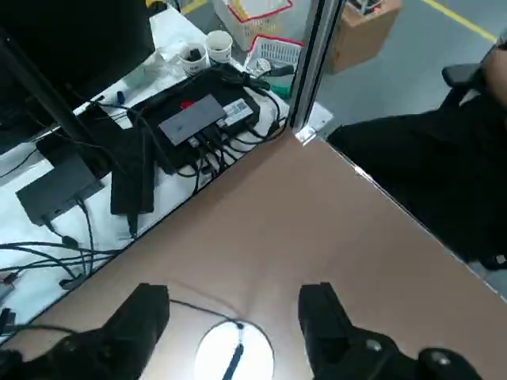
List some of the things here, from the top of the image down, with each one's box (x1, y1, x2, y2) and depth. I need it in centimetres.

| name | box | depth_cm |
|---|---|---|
| white plastic basket | [212, 0, 292, 51] | 155.9 |
| cardboard box | [327, 0, 402, 73] | 165.4 |
| white paper cup | [206, 30, 233, 63] | 79.6 |
| white paper cup | [179, 43, 208, 75] | 74.3 |
| black power adapter | [17, 154, 103, 226] | 62.5 |
| white round disc | [194, 321, 274, 380] | 54.8 |

